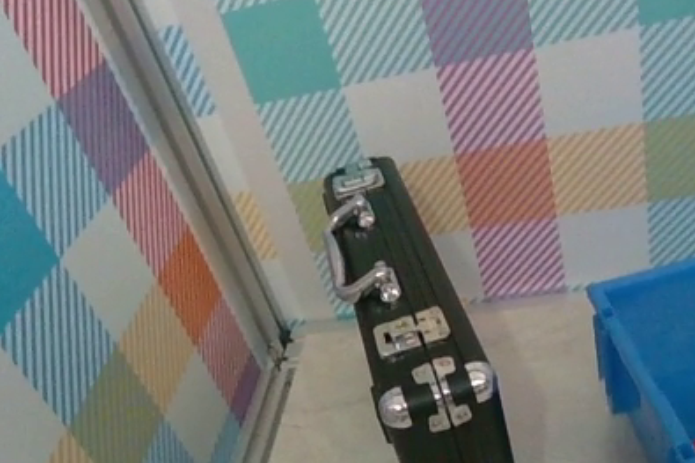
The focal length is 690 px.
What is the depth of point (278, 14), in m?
0.599
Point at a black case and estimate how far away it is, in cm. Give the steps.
Position in the image: (437, 402)
Edges: (374, 393), (486, 357)
Apparent size = √((486 − 374)² + (393 − 357)²) = 118 px
True size ≈ 6.3 cm
Depth = focal length × true size ÷ apparent size = 690 × 6.3 ÷ 118 = 36.8 cm
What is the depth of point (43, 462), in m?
0.460
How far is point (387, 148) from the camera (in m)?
0.668
